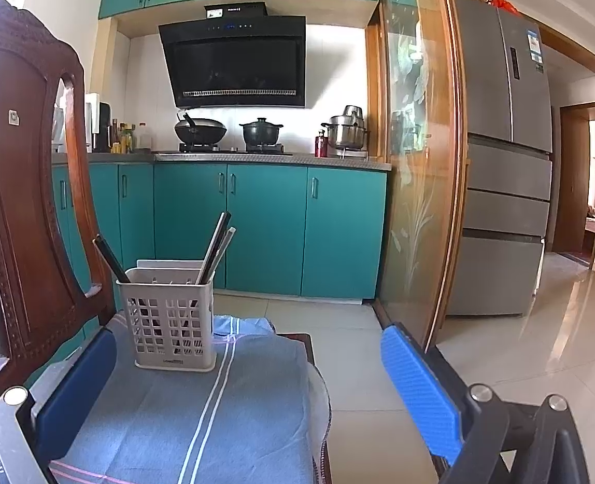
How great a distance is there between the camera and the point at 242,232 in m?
1.685

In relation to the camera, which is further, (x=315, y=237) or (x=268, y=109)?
(x=268, y=109)

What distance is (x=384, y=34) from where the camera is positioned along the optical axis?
157.5cm

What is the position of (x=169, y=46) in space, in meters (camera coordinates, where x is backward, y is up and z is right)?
(-1.607, 1.229, -0.755)

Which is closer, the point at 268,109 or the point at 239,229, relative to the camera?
the point at 239,229

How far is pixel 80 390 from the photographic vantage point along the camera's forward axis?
0.075 m

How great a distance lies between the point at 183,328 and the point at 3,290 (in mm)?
271

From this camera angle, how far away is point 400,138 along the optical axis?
58.97 inches

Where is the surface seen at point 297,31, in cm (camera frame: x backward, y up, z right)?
(-156.1, 120.5, 4.3)

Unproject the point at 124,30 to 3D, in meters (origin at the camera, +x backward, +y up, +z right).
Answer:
(-1.694, 1.556, -1.195)

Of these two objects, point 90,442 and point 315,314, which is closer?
point 90,442

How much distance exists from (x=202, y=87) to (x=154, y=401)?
78.16 inches

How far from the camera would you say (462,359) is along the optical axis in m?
1.252

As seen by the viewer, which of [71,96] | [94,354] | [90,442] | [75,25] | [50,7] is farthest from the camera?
[75,25]

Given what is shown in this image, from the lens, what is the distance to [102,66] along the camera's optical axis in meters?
1.522

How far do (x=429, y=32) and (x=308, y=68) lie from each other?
45.98 inches

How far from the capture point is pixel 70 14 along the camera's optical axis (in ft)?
3.775

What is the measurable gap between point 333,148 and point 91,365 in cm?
204.6

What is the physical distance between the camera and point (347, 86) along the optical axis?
198.8 centimetres

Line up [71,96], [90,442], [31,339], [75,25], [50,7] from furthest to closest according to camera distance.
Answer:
[75,25] > [50,7] > [71,96] > [31,339] > [90,442]

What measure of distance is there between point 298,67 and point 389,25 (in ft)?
2.071

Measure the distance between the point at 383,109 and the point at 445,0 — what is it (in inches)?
41.51

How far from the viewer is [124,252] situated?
135.0 cm
